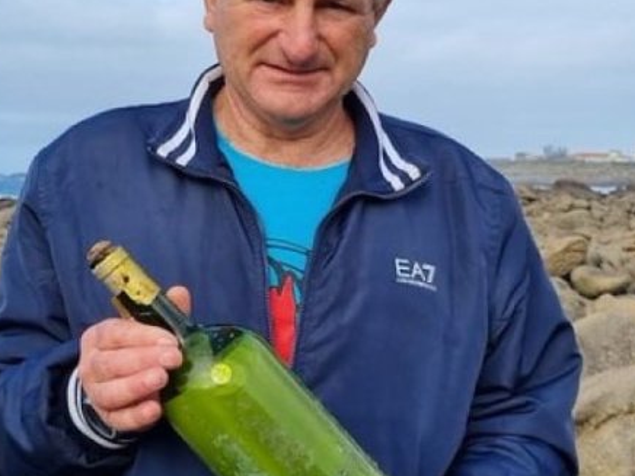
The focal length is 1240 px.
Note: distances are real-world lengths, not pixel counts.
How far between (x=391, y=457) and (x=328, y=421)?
365mm

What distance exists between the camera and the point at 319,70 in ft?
8.14

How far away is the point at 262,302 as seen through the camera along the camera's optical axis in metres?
2.42

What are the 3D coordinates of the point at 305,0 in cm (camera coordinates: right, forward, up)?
(-2, 241, 46)

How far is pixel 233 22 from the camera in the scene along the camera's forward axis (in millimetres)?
2482

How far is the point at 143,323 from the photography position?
205 cm

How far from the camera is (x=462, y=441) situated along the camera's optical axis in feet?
8.27

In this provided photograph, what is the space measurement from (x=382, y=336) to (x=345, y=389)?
0.41 feet

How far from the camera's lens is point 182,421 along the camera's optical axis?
6.79 feet

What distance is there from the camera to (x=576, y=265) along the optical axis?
52.6 feet

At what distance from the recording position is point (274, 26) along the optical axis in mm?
2441

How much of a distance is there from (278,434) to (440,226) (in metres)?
0.70

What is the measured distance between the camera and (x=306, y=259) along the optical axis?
2.49 meters

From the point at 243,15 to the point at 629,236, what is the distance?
2101cm

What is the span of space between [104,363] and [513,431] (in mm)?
929

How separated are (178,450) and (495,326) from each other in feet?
2.31

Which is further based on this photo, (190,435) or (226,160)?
(226,160)

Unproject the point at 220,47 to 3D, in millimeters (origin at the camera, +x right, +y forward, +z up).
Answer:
(-198, 2548, 390)

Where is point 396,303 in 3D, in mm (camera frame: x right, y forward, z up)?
(155, 2440, -128)
